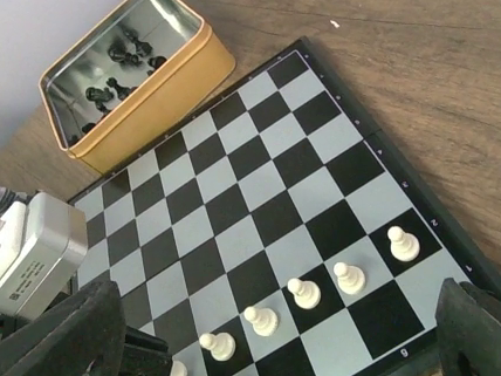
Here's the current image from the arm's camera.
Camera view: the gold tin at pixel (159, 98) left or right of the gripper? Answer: Left, no doubt.
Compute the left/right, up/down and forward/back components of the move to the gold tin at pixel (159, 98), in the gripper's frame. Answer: The gripper should go 11.2 cm left, 7.2 cm down and 33.6 cm forward.
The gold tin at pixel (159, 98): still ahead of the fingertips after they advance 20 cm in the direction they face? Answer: Yes
